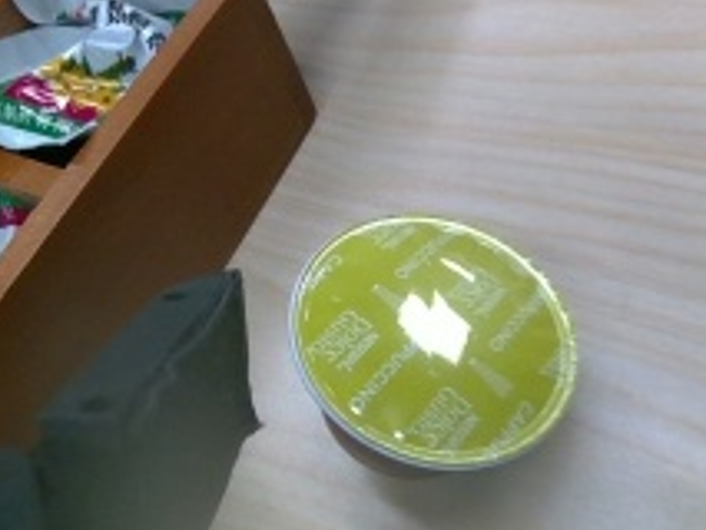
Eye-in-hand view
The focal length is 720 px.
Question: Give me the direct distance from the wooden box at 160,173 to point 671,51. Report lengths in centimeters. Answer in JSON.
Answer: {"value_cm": 13.7}

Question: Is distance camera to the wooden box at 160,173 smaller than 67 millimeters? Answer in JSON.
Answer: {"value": false}

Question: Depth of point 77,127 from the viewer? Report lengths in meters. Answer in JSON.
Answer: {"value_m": 0.165}

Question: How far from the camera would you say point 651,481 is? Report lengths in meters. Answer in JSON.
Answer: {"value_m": 0.138}

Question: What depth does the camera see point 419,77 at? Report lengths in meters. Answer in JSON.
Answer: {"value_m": 0.209}

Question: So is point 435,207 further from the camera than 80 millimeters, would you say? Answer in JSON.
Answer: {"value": true}

